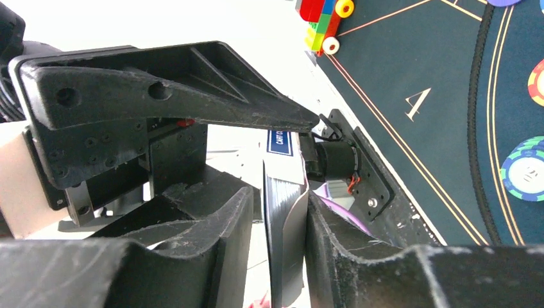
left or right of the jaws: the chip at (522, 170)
Right!
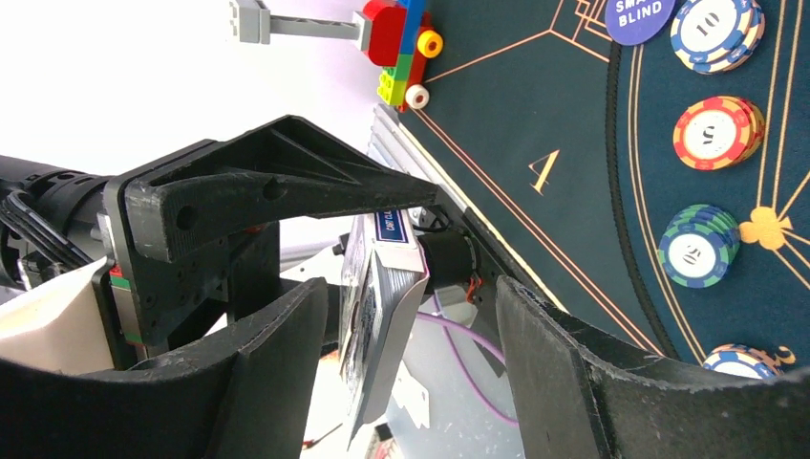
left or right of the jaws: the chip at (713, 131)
Right!
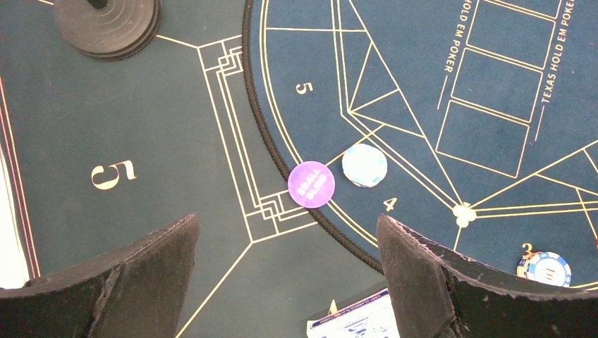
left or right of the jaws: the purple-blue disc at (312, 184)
Right!
